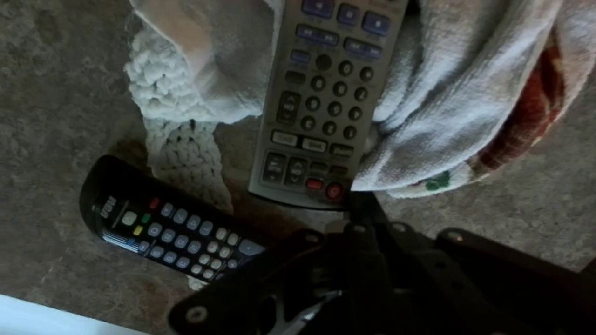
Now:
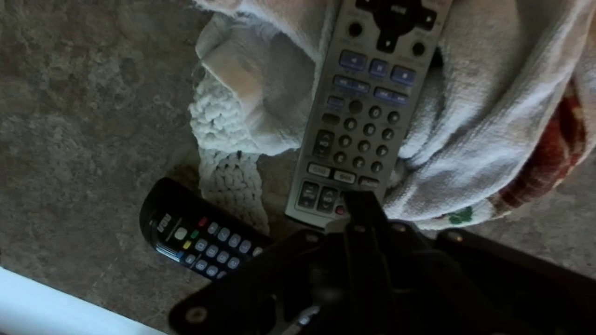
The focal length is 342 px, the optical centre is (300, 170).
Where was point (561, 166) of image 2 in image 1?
[541, 123]
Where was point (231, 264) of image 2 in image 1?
[191, 249]
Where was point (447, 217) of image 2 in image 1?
[423, 183]
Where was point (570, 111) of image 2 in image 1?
[550, 63]
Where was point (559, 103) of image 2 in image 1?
[541, 53]
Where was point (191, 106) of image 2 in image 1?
[127, 66]
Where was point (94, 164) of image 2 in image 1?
[16, 142]
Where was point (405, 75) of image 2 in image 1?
[378, 23]
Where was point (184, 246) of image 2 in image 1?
[135, 232]
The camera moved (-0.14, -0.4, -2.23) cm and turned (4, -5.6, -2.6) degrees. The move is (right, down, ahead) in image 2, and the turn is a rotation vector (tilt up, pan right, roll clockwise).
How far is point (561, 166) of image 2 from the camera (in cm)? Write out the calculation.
Same point in image 1: (541, 123)
Lens distortion: small
Without the rotation = (541, 123) rotated by (-4, 5.6, 2.6) degrees = (595, 157)
Shift in x = 595 - 561 = 34 px
Pixels from centre = 595 - 300 = 295 px
Depth = (focal length × move right - pixels from centre × move ahead) / shift = (342 × (-0.14) - 295 × (-2.23)) / 34 = (-47.88 - (-657.85)) / 34 = 609.97 / 34 = 17.9 cm
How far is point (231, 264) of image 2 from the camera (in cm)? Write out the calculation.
Same point in image 1: (191, 249)
Lens distortion: small
Without the rotation = (191, 249) rotated by (-4, 5.6, 2.6) degrees = (221, 268)
Shift in x = 221 - 231 = -10 px
Pixels from centre = 221 - 300 = -79 px
Depth = (focal length × move right - pixels from centre × move ahead) / shift = (342 × (-0.14) - (-79) × (-2.23)) / (-10) = (-47.88 - 176.17) / (-10) = -224.05 / (-10) = 22.4 cm
